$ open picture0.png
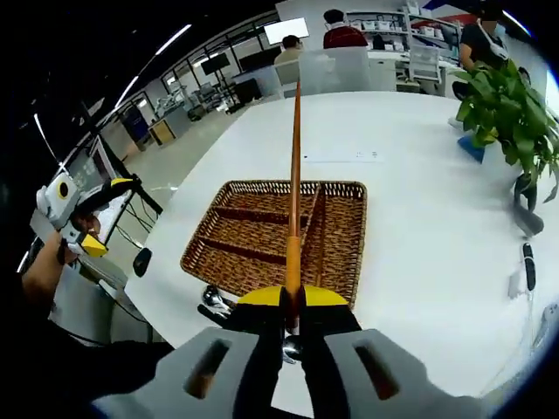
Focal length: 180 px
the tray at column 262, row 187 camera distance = 17.4 inches
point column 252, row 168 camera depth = 22.1 inches
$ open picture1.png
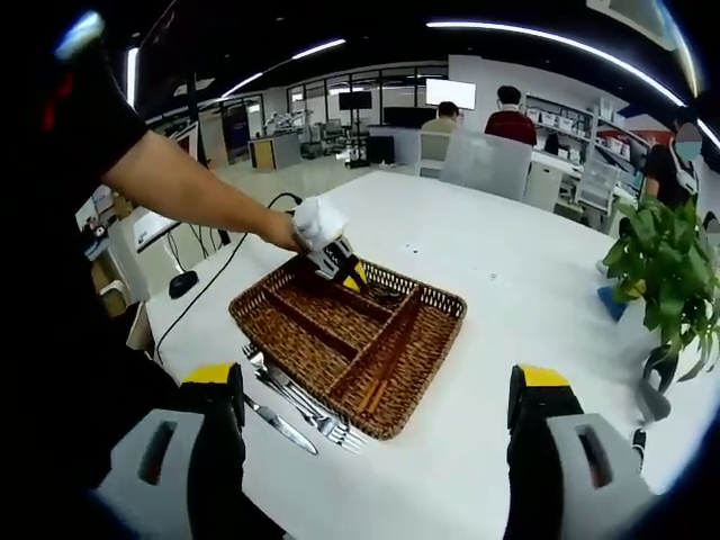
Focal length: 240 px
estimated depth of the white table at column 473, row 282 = 19.6 inches
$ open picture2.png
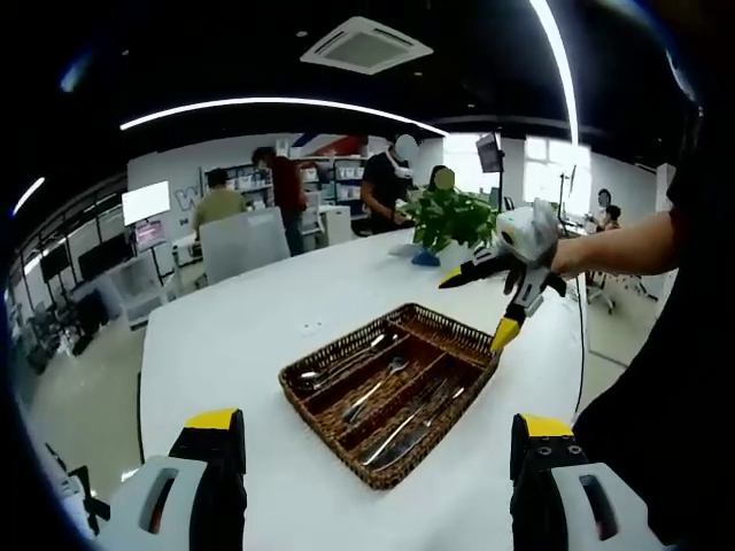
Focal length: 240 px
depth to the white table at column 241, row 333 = 21.6 inches
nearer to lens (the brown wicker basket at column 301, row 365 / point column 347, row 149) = The brown wicker basket at column 301, row 365
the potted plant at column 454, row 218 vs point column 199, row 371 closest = Point column 199, row 371
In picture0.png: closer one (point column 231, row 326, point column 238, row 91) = Point column 231, row 326
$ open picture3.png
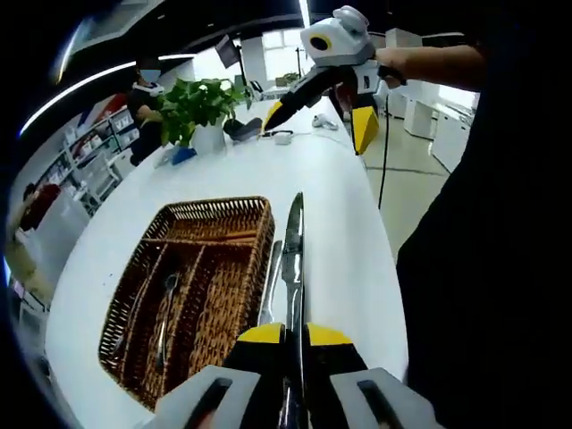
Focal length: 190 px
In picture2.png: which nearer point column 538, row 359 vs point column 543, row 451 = Point column 543, row 451
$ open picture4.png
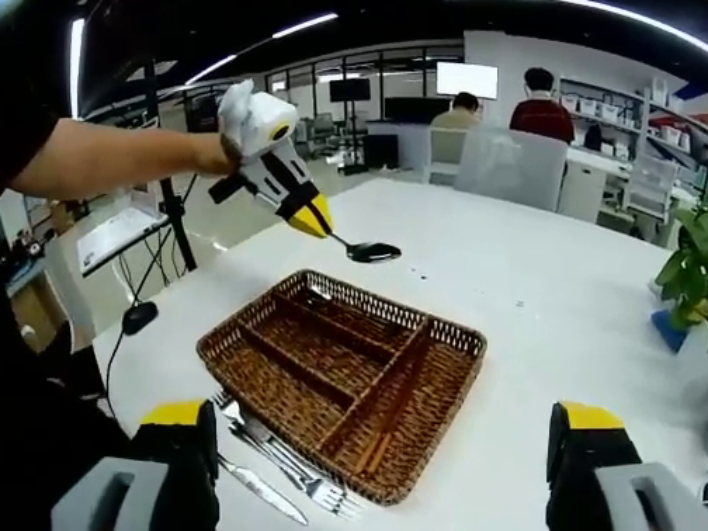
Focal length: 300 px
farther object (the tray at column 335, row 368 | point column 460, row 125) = Point column 460, row 125
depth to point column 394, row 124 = 169.0 inches
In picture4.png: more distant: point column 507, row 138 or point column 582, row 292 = Point column 507, row 138
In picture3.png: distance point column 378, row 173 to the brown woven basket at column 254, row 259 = 73.6 inches
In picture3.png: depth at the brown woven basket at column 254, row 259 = 8.8 inches
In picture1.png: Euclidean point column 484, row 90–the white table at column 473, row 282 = 214.5 inches
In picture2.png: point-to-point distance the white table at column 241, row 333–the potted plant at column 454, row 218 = 28.6 inches
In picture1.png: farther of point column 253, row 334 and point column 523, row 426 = Point column 253, row 334
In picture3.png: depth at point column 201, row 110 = 18.2 inches
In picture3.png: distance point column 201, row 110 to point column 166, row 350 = 25.4 inches
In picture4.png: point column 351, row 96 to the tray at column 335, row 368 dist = 178.4 inches
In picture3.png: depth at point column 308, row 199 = 14.6 inches
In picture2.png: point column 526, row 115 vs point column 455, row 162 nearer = Point column 526, row 115
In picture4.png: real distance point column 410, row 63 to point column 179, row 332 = 252.7 inches
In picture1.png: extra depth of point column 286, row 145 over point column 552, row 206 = 92.0 inches
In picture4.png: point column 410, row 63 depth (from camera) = 198.1 inches
